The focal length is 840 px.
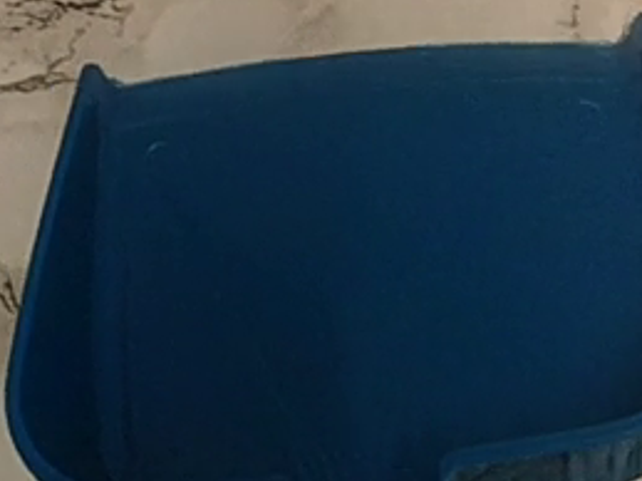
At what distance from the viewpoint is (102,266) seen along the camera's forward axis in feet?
0.471

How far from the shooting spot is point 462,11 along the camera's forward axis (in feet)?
0.615

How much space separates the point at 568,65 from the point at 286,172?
0.056 meters

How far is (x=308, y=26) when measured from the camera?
191 millimetres

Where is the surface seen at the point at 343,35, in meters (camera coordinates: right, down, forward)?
(0.005, -0.047, 0.189)

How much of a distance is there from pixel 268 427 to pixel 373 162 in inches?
1.88

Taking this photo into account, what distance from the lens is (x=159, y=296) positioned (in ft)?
0.456

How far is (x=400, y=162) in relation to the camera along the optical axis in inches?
5.58

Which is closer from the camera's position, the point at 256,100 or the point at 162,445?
the point at 162,445

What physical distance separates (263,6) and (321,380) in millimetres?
102

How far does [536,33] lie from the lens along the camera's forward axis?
0.185 meters

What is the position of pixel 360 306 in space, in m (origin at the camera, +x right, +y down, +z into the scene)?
(0.006, 0.010, 0.132)

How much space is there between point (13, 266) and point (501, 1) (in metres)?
0.128

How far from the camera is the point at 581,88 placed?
0.147 meters

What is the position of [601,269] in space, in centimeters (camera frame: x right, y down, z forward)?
(4.5, 0.4, 12.9)

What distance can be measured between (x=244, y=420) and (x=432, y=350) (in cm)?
3.1

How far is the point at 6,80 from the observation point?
0.198m

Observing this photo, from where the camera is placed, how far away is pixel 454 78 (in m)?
0.149

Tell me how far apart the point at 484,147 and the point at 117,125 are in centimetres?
6.8
